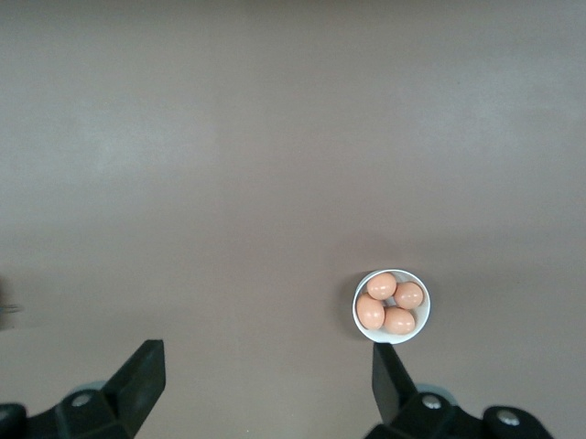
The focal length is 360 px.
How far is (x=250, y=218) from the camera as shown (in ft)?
1.82

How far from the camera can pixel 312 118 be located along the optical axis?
0.54 metres

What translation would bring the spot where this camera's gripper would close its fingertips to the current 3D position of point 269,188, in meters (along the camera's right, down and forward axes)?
(-0.029, -0.110, 0.386)

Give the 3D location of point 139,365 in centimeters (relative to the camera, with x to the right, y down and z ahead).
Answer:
(-5.6, 5.2, 12.6)

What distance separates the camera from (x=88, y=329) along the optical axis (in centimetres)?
57.3

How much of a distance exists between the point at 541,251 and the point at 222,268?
515mm

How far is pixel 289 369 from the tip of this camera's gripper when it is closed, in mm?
462

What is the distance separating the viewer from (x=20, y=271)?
56.0cm

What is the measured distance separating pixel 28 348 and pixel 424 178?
696mm

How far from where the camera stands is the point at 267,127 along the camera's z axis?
1.768ft

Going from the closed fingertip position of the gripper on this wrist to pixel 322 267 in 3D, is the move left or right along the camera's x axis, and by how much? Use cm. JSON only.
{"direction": "right", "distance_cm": 5.5}

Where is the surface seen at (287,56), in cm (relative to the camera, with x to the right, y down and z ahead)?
(-1.2, -24.6, 52.6)

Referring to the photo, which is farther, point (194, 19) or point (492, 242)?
point (492, 242)

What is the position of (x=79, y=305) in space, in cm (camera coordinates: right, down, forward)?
(-35.0, 13.6, 56.8)

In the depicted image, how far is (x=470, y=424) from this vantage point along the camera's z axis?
0.331ft

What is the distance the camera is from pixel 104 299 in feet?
1.86

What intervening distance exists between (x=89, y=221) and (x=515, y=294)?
69.5 cm

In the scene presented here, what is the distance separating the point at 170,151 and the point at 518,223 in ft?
1.84

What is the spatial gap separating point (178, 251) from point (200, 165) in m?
0.14

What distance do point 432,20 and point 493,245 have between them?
360 millimetres

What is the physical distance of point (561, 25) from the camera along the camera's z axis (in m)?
0.53

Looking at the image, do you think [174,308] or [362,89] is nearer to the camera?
[362,89]

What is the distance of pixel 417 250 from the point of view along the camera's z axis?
565 millimetres

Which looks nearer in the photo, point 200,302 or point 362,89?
point 362,89

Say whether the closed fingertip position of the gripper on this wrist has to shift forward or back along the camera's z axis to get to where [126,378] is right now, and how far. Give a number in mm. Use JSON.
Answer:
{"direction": "back", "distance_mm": 45}
